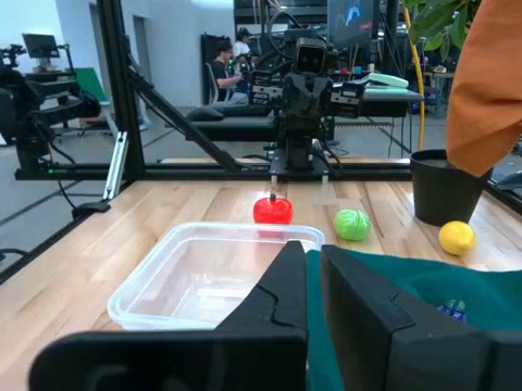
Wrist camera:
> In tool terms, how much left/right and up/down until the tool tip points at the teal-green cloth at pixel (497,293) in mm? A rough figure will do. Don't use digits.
Right by two hundred thirty millimetres, then down by one hundred seventy-two millimetres
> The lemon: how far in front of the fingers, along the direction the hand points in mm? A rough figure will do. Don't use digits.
Three hundred thirteen millimetres
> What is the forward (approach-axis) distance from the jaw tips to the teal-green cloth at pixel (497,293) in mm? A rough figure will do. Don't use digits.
Two hundred twenty-three millimetres
